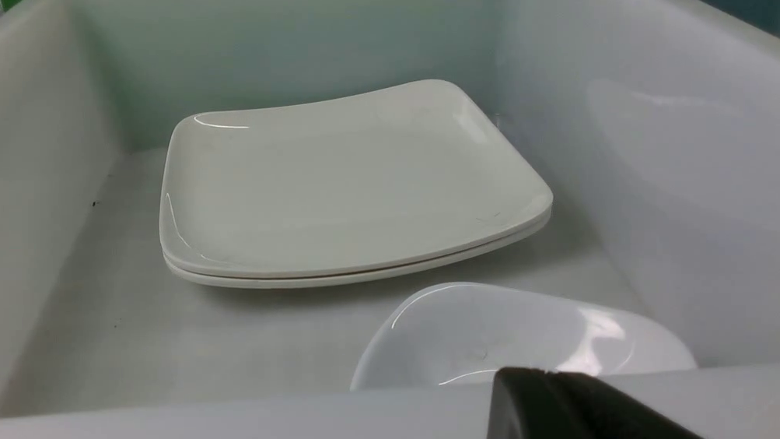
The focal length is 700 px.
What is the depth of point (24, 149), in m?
0.434
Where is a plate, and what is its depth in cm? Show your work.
Location: (378, 180)
Edges: (160, 211), (521, 157)
Size in the image = sqrt((521 - 160)^2 + (211 - 157)^2) = 365 px
True size: about 23.4 cm
Depth = focal length * true size / size in the image = 700 * 23.4 / 365 = 44.9 cm
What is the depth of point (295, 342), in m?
0.369
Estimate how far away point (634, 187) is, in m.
0.369
